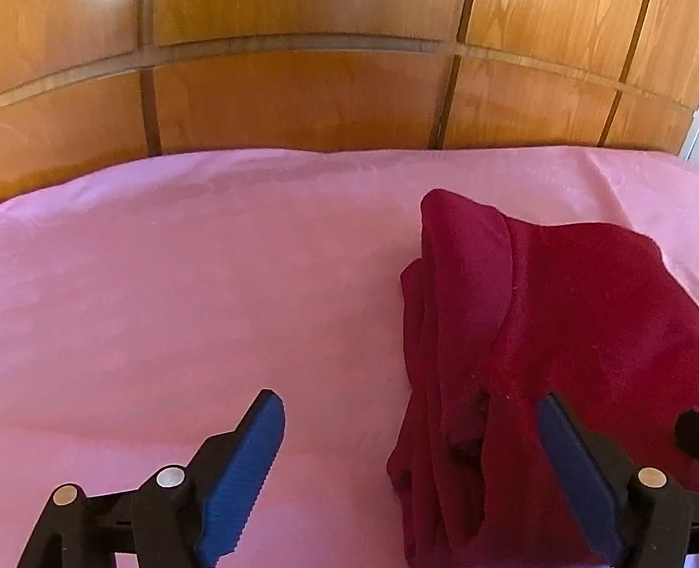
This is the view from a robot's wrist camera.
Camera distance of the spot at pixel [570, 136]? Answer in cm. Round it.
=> 61 centimetres or so.
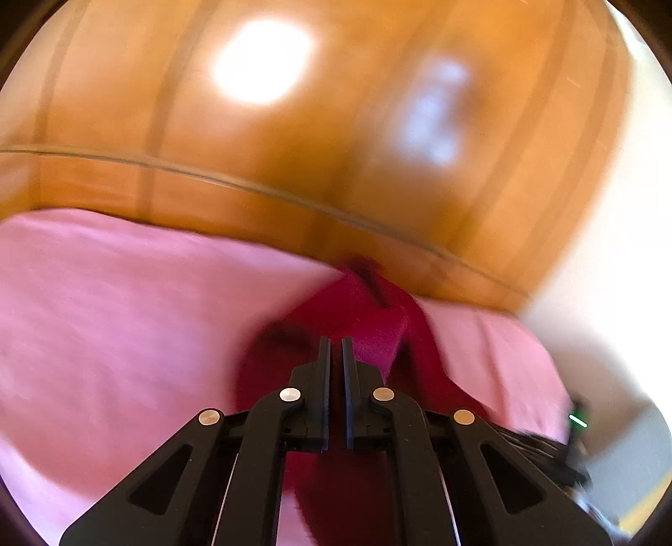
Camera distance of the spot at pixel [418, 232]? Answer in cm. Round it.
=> 62 centimetres or so.
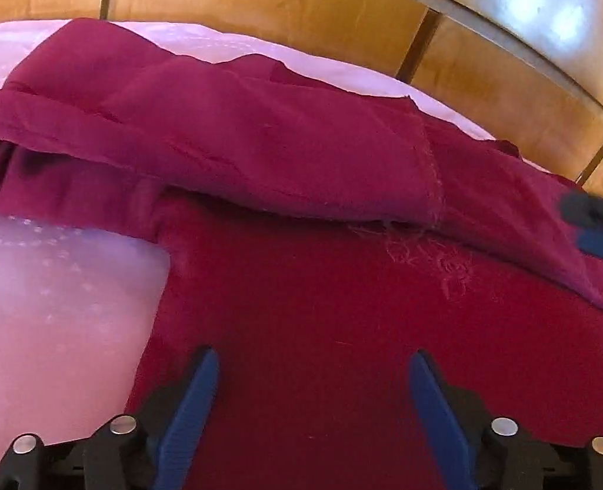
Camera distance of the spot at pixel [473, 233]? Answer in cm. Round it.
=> 19 centimetres or so.
